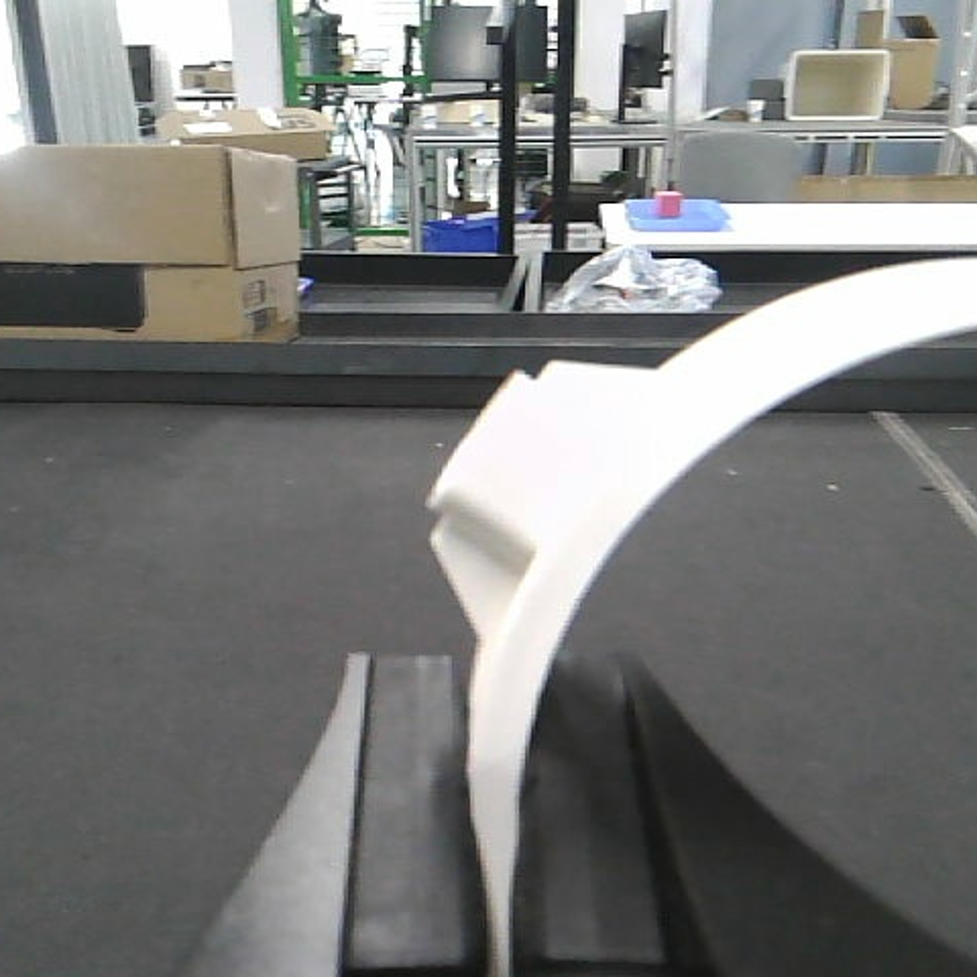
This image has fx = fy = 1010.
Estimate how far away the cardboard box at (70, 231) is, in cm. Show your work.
True span ≈ 20.9 cm
Endpoints: (70, 147), (70, 336)
Span in the image = 336 − 147 = 189 px
Depth = focal length × true span / span in the image = 1010 × 20.9 / 189 = 111.7 cm
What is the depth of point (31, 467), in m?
1.00
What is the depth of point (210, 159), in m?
1.08
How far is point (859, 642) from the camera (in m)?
0.70
